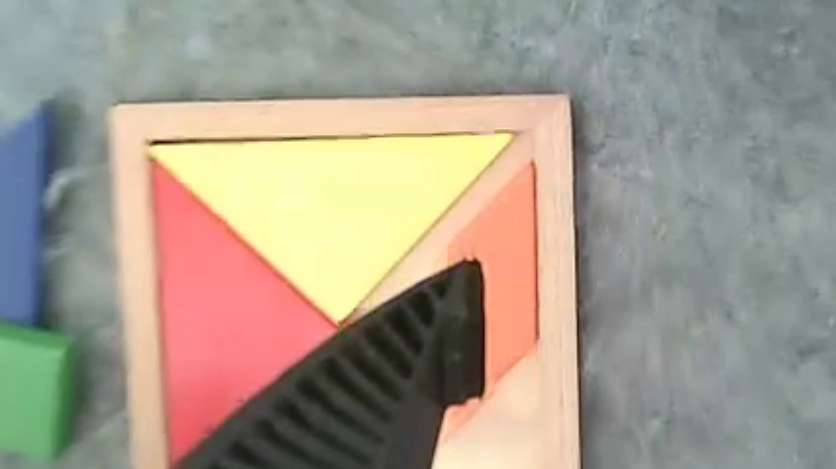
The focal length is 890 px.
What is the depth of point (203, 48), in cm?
24.7
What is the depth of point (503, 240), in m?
0.238
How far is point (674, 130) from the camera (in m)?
0.240
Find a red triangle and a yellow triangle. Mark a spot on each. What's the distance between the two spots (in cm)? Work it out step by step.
Red triangle: at (236, 326), depth: about 24.6 cm
Yellow triangle: at (332, 210), depth: about 24.0 cm
Offset across the image: about 4.2 cm
Depth offset = 24.6 - 24.0 = 0.6 cm
Distance = sqrt(offset across the image^2 + depth offset^2) = sqrt(4.2^2 + 0.6^2) = 4.2 cm
